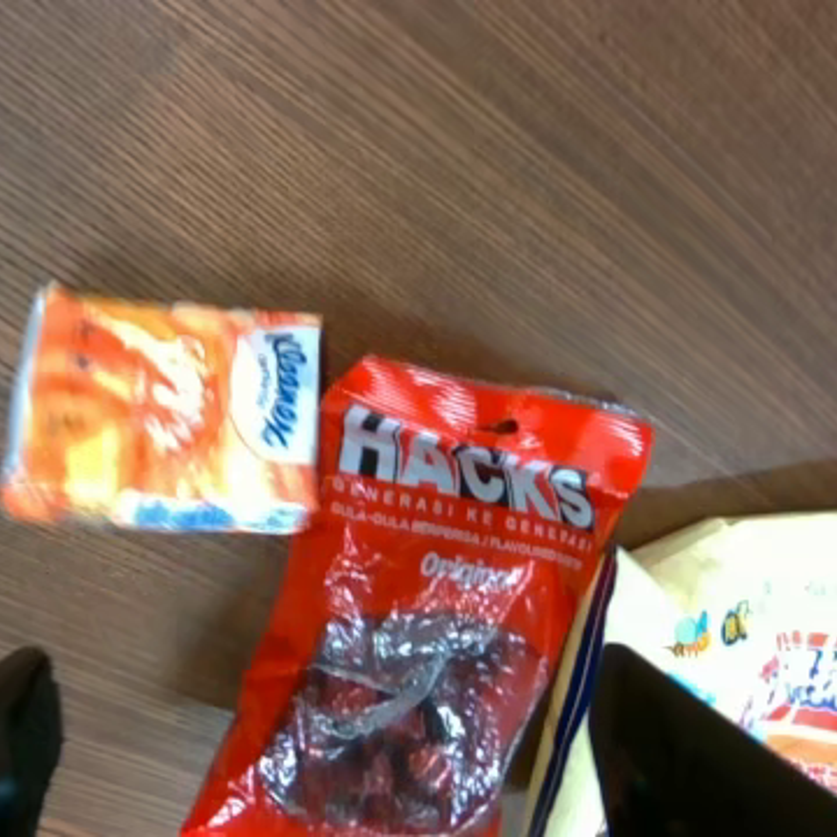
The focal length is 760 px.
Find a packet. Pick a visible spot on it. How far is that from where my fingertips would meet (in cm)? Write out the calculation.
Where the fingertips would meet: pixel (319, 686), depth ≈ 9.5 cm
Packet: pixel (477, 473), depth ≈ 21.8 cm
Forward = object depth − fingertip depth = 21.8 − 9.5 = 12.3 cm
Right of the fingertips ≈ 4.4 cm
Down from the fingertips ≈ -1.8 cm
Distance = √(forward² + right² + down²) = √(12.3² + 4.4² + (-1.8)²) = 13.2 cm
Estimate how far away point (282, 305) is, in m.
0.214
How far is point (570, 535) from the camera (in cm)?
22.5
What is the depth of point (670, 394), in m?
0.255
